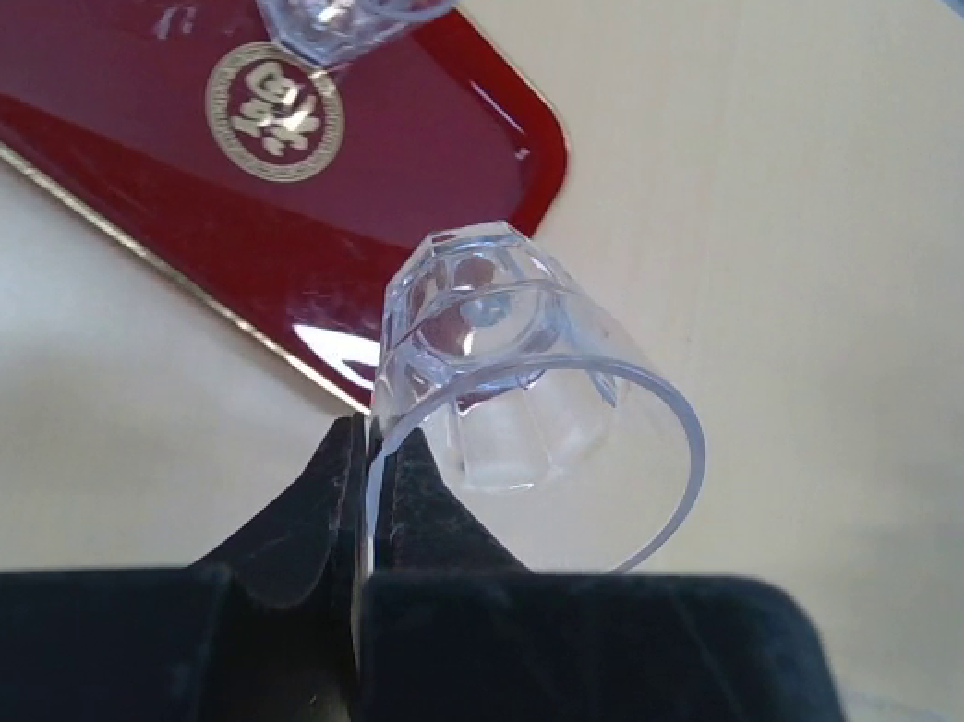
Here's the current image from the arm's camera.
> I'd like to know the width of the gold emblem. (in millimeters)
Roughly 55 mm
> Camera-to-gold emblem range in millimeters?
Roughly 286 mm
